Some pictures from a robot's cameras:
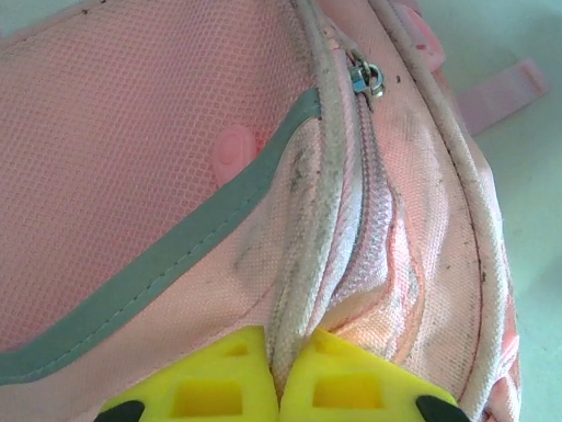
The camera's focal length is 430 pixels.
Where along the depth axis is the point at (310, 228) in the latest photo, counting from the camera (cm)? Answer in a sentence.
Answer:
The depth at the point at (310, 228) in the latest photo is 8 cm.
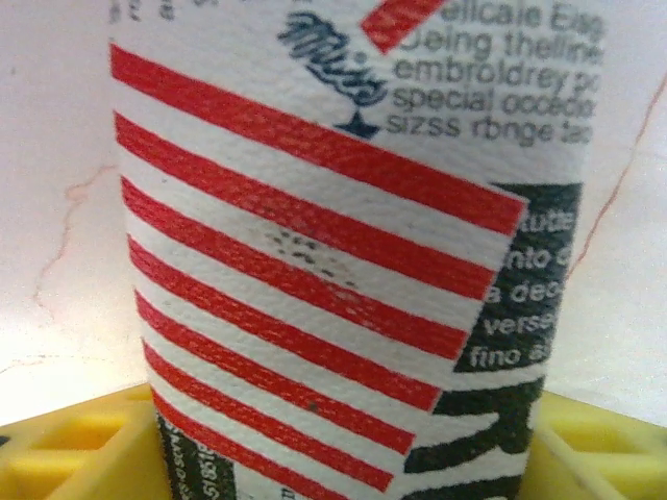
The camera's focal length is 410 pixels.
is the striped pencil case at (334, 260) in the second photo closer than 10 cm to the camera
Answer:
Yep.
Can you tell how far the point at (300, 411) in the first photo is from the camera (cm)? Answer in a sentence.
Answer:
Judging by eye, the point at (300, 411) in the first photo is 6 cm from the camera.
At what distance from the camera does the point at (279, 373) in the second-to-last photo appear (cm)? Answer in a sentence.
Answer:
The picture puts the point at (279, 373) in the second-to-last photo at a depth of 7 cm.
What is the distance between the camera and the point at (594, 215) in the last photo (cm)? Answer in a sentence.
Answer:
From the lens, the point at (594, 215) in the last photo is about 8 cm away.
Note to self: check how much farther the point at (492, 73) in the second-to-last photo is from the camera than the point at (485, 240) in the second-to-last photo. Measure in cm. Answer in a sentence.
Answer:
The camera's distance to the point at (492, 73) in the second-to-last photo is greater than its distance to the point at (485, 240) in the second-to-last photo by 17 cm.
